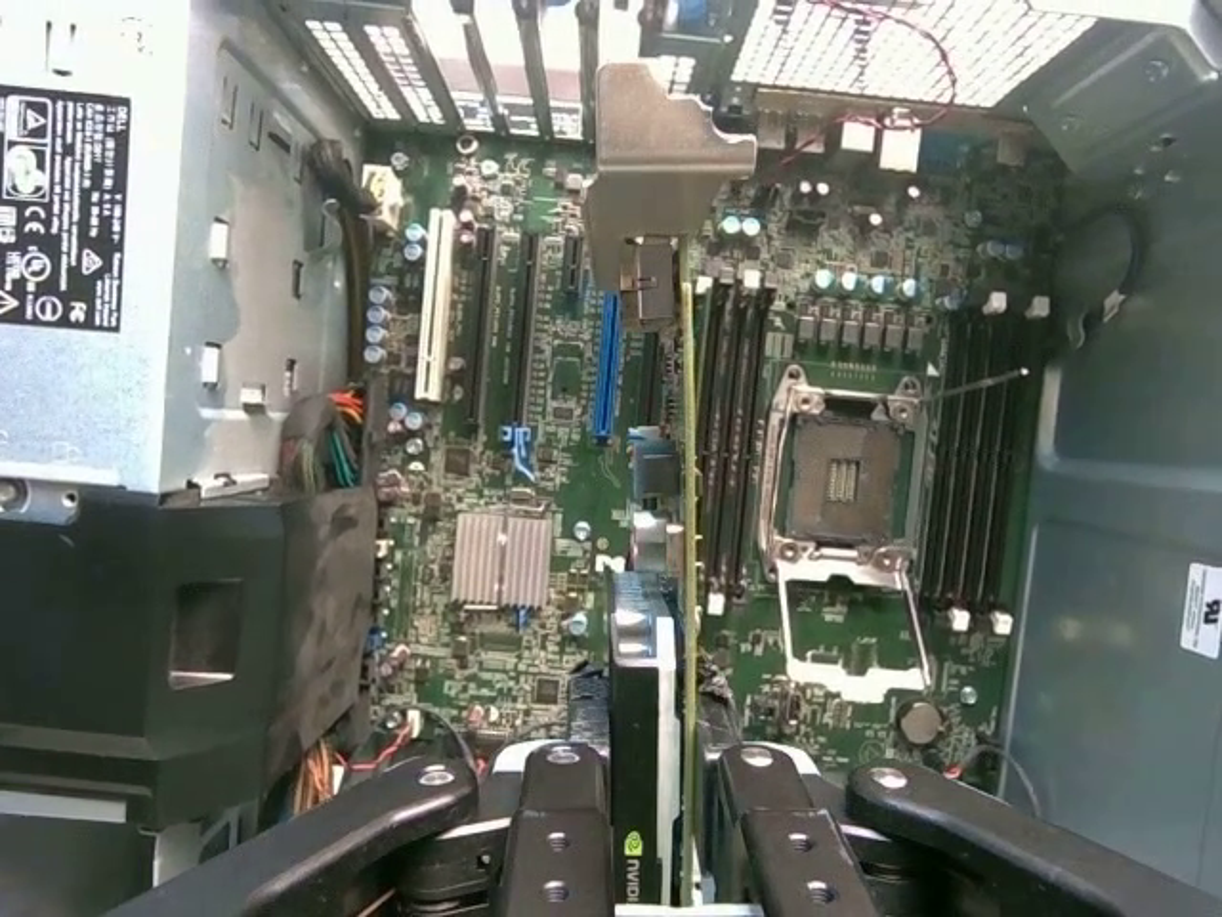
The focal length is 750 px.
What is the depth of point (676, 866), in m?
0.12
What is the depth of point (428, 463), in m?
0.35
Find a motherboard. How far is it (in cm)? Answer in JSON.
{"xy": [871, 300], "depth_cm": 35.4}
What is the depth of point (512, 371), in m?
0.35
